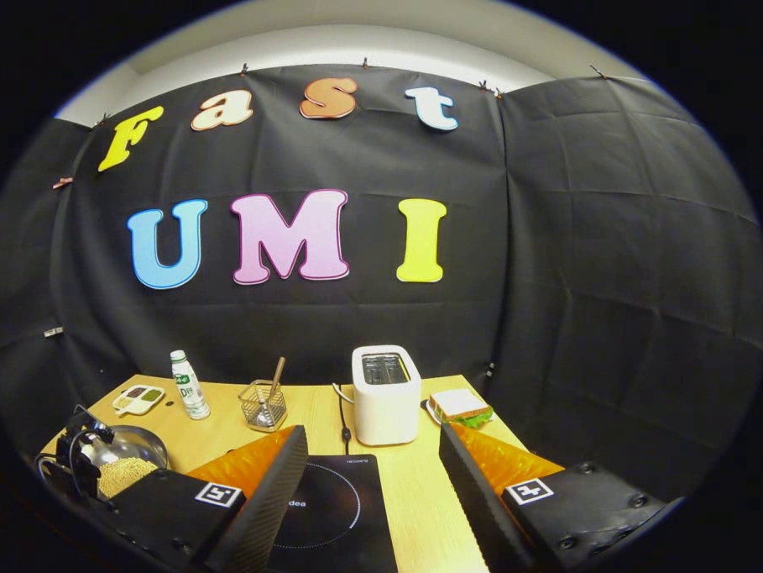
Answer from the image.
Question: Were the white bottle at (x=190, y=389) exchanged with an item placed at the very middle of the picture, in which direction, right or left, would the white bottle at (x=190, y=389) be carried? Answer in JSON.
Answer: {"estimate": "right"}

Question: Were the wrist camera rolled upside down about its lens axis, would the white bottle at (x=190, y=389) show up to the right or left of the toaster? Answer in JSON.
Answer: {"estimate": "right"}

